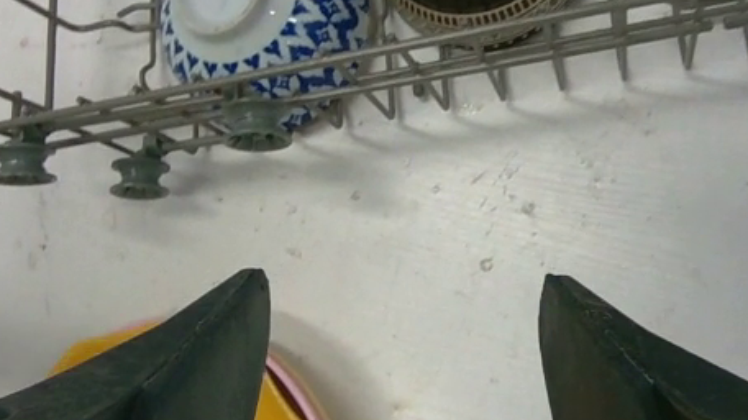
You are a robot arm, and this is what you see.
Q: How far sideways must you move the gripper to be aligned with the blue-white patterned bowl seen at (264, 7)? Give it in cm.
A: Left by 6.9 centimeters
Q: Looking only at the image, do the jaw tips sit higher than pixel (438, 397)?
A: Yes
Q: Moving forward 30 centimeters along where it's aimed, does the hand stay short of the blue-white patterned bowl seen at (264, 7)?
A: No
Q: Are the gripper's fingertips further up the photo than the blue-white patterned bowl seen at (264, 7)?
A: No
